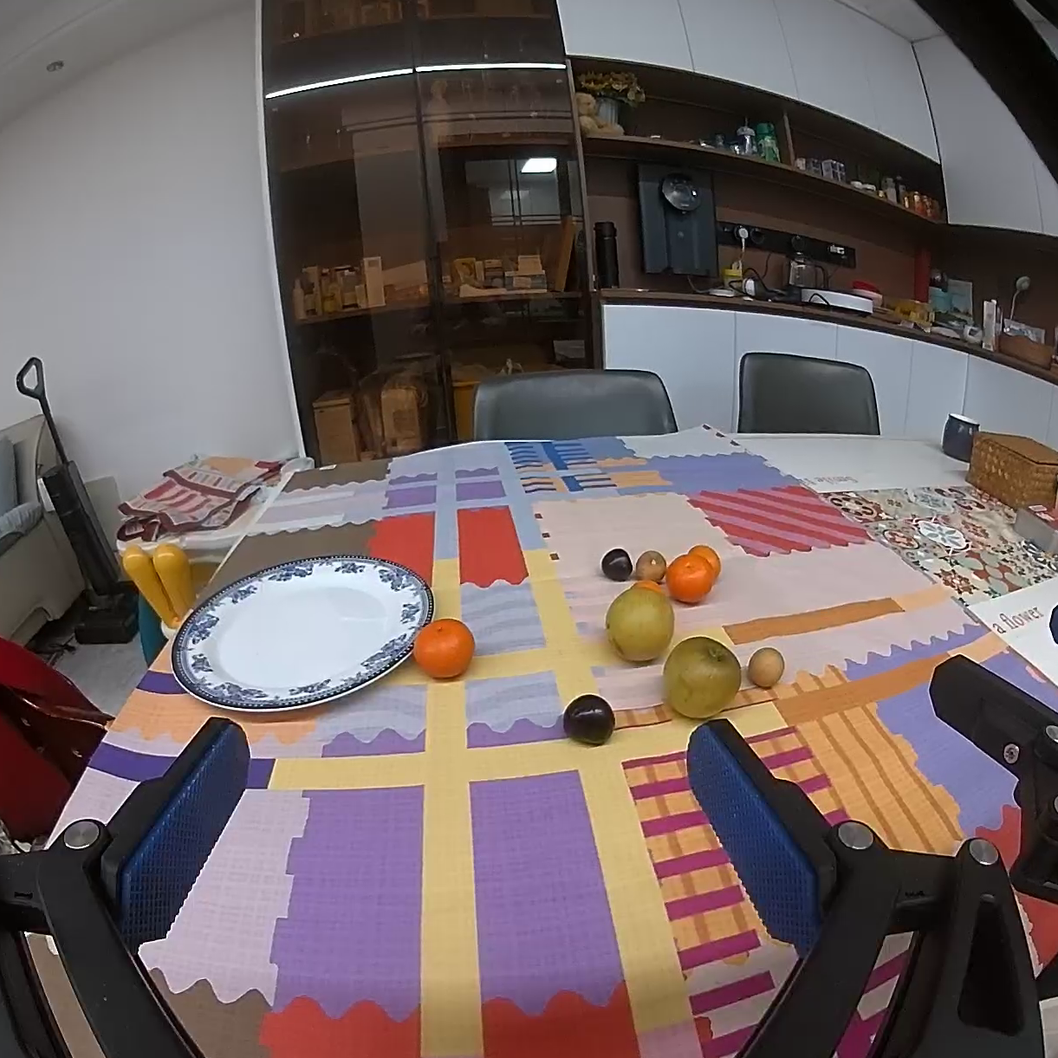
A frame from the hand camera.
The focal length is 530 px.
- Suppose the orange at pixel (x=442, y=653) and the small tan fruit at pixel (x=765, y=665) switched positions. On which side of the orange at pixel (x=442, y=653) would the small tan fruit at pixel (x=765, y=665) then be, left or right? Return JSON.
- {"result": "left"}
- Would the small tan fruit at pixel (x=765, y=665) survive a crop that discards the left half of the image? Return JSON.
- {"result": "yes"}
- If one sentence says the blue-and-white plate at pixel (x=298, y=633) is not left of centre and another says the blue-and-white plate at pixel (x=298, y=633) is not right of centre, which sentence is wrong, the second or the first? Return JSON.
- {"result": "the first"}
